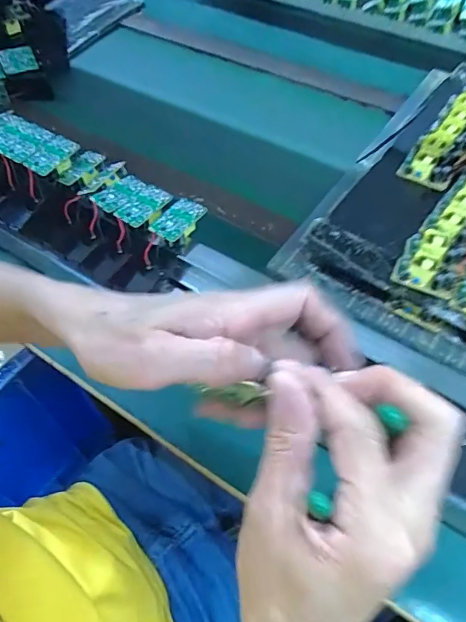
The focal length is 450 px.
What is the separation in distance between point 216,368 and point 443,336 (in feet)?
1.261

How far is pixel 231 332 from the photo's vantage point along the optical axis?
0.228 m

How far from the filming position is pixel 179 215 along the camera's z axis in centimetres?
51.7

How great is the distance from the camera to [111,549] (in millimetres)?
461

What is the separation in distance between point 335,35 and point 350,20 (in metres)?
0.043

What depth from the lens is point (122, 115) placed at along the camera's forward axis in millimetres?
881

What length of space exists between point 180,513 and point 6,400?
0.852 ft

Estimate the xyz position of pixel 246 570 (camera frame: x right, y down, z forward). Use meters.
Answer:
(0.006, 0.116, 0.198)

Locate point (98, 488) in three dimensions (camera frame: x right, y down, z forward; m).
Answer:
(-0.163, 0.215, 0.533)

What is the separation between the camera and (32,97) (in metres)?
0.812

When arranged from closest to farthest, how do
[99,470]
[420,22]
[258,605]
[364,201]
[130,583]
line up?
[258,605] < [130,583] < [99,470] < [364,201] < [420,22]

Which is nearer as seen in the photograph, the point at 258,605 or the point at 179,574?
the point at 258,605

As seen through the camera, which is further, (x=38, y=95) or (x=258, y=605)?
(x=38, y=95)

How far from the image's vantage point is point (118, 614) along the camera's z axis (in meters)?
0.408

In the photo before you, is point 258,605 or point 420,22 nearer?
point 258,605

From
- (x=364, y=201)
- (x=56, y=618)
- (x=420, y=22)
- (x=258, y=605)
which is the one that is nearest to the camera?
(x=258, y=605)

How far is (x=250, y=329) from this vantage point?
0.234 metres

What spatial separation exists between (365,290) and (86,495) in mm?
408

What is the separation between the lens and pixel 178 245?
1.694ft

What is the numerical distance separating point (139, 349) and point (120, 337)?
1.6 centimetres

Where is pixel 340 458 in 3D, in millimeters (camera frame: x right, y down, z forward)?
(45, 62, 189)

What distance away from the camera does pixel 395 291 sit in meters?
0.517

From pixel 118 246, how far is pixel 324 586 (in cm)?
43.5
